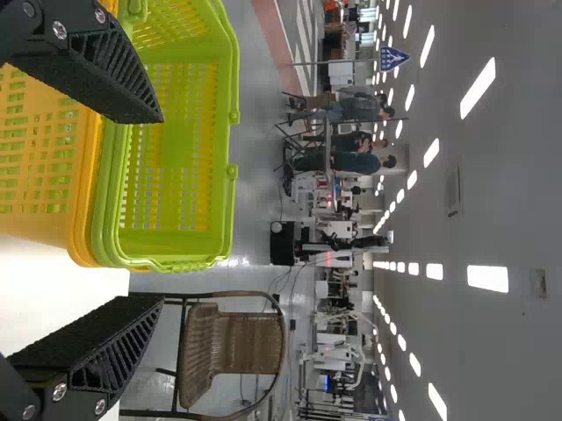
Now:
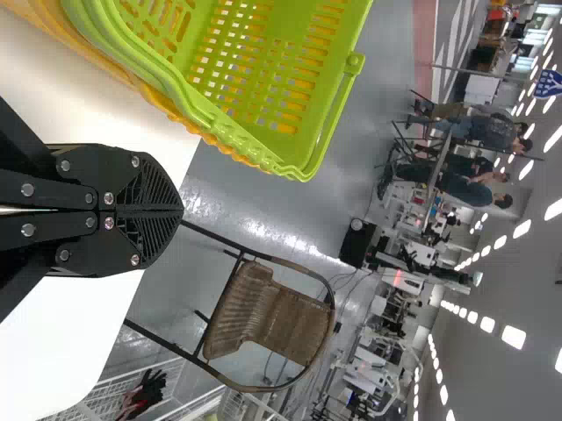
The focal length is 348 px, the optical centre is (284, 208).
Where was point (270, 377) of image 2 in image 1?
[248, 398]
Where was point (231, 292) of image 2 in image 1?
[187, 339]
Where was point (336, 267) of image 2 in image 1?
[272, 271]
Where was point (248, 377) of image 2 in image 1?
[227, 407]
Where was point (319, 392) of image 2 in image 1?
[297, 390]
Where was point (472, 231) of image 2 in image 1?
[377, 193]
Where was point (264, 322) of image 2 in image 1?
[225, 351]
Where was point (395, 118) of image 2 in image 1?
[277, 121]
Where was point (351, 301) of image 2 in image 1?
[296, 295]
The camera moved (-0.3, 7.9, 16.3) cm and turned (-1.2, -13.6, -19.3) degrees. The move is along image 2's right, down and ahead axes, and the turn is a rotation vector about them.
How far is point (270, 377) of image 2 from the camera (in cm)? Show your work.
In image 1: (248, 398)
Lens distortion: small
Without the rotation = (248, 398) rotated by (1.2, 13.6, 19.3) degrees = (271, 377)
Disparity in x = 271 − 270 = 1 px, too small to triangulate
Depth ≈ 379.9 cm
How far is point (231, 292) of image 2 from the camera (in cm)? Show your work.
In image 1: (187, 339)
Lens distortion: small
Without the rotation = (187, 339) rotated by (1.2, 13.6, 19.3) degrees = (237, 301)
Disparity in y = 301 − 292 = 9 px, too small to triangulate
Depth ≈ 138.8 cm
